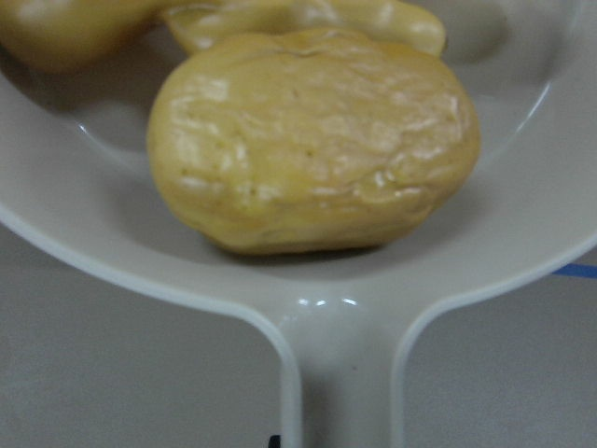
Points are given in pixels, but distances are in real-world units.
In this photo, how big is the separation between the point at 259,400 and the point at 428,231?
253mm

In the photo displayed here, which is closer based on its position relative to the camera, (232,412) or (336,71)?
(336,71)

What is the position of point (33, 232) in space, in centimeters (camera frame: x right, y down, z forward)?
(-7.1, 0.2, 11.5)

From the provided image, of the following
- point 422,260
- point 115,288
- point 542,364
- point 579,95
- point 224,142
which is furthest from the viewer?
point 542,364

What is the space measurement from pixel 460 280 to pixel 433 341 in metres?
0.244

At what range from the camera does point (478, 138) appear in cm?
13.4

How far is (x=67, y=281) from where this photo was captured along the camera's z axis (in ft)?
1.051

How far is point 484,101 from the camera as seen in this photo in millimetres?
172

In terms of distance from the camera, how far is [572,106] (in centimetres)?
15.9

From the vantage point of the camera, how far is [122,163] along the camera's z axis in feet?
0.520

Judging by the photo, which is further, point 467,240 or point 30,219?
point 467,240

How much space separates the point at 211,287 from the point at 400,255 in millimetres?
60

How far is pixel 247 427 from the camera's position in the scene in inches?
13.67

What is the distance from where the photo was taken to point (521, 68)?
17.2 cm

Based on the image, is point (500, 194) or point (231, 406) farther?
point (231, 406)

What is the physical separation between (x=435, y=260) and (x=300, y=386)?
59mm

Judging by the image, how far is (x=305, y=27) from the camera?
130mm

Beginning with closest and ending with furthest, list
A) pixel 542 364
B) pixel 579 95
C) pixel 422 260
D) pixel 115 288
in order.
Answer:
1. pixel 422 260
2. pixel 579 95
3. pixel 115 288
4. pixel 542 364

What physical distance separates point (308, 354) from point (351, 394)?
0.045ft

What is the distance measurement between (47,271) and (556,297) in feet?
1.296

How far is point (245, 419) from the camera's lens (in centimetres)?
34.6

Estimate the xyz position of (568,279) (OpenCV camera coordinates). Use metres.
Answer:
(0.217, 0.043, 0.348)

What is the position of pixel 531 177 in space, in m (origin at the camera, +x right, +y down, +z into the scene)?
(0.082, -0.017, 0.153)
